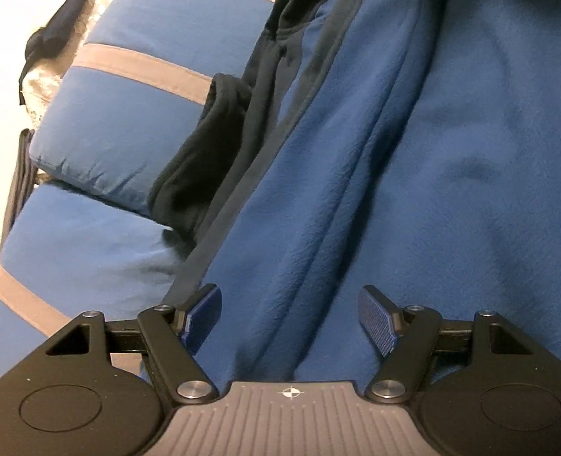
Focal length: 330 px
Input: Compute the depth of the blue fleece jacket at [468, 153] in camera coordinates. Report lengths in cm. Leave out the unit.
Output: 13.2
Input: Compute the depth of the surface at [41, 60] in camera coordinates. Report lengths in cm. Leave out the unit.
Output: 44.0
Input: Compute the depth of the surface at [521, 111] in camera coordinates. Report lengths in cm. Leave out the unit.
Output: 10.9
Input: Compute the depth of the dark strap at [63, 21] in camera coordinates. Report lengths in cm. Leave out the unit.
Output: 41.7
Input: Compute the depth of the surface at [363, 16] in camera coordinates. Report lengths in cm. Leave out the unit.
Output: 19.7
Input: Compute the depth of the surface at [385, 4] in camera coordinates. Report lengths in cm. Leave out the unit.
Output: 18.8
